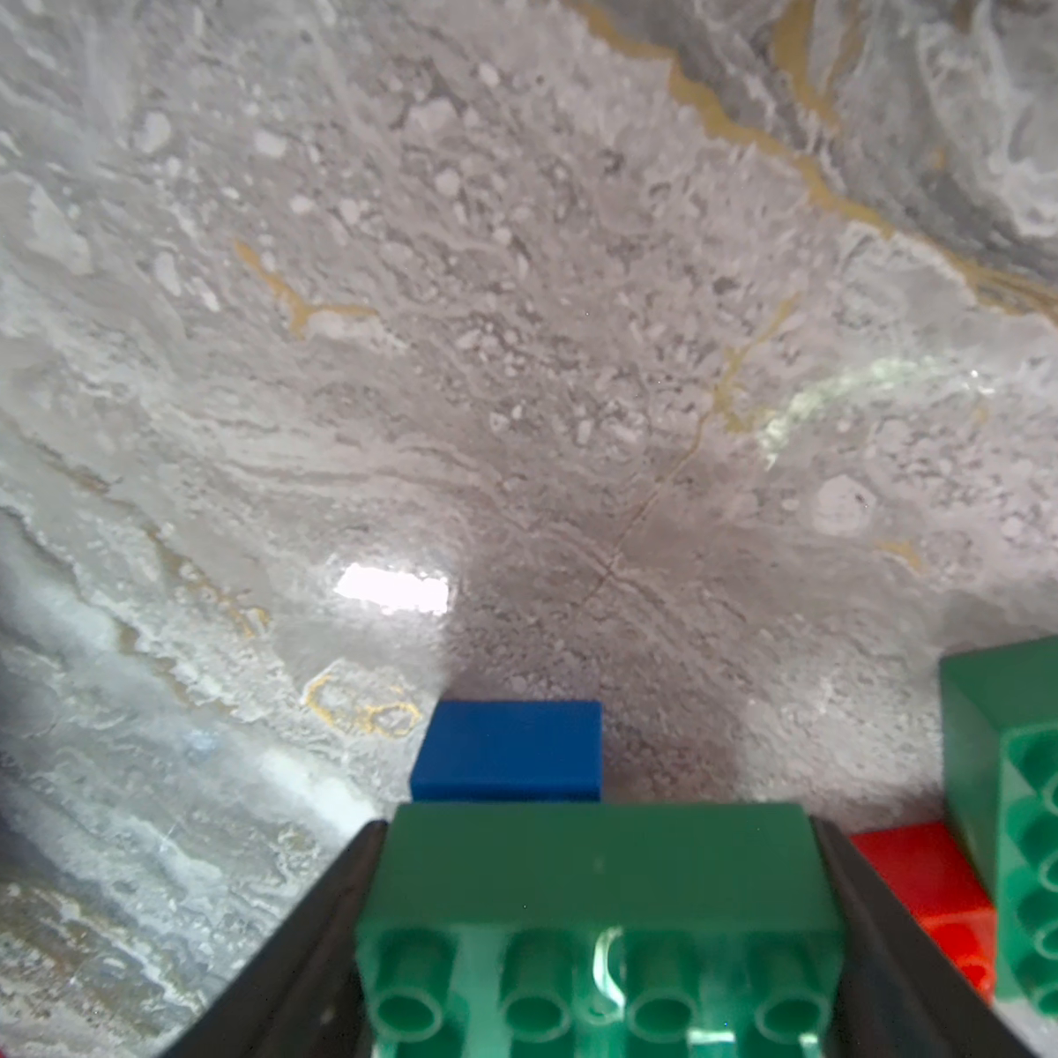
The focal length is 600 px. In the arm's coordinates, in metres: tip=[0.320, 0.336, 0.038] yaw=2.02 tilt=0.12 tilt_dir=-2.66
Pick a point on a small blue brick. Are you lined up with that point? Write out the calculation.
Small blue brick: pixel (505, 751)
Going straight down, the gripper lands at: (596, 857)
Error right in the image ≈ -0.016 m
Error up in the image ≈ 0.010 m
Image right, in the arm's axes = (cos(yaw), sin(yaw)) = (cos(2.02), sin(2.02)) = (-0.434, 0.901)
Image up, in the arm's axes = (-sin(yaw), cos(yaw)) = (-0.901, -0.434)
Move = error right · image right + error up · image up = -0.016 · (-0.434, 0.901) + 0.010 · (-0.901, -0.434) = (-0.002, -0.019) m
Goal = tip + move = (0.320, 0.336) + (-0.002, -0.019) = (0.318, 0.317) m
Distance to move = √((-0.002)² + (-0.019)²) = 0.019 m
Lined up (within 0.02 m)? 0.019 < 0.02, so yes
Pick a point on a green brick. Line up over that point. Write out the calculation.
Green brick: pixel (598, 905)
Going straight down, the gripper lands at: (596, 857)
Error right in the image ≈ 0.000 m
Error up in the image ≈ 0.009 m, ignoring height (the point only appears below the landing spot because of the viewpoint)
Image right, in the arm's axes = (cos(yaw), sin(yaw)) = (cos(2.02), sin(2.02)) = (-0.434, 0.901)
Image up, in the arm's axes = (-sin(yaw), cos(yaw)) = (-0.901, -0.434)
Move = error right · image right + error up · image up = 0.000 · (-0.434, 0.901) + 0.009 · (-0.901, -0.434) = (-0.008, -0.004) m
Goal = tip + move = (0.320, 0.336) + (-0.008, -0.004) = (0.312, 0.332) m
Distance to move = √((-0.008)² + (-0.004)²) = 0.009 m
Lined up before the move (within 0.02 m)? 0.009 < 0.02, so yes
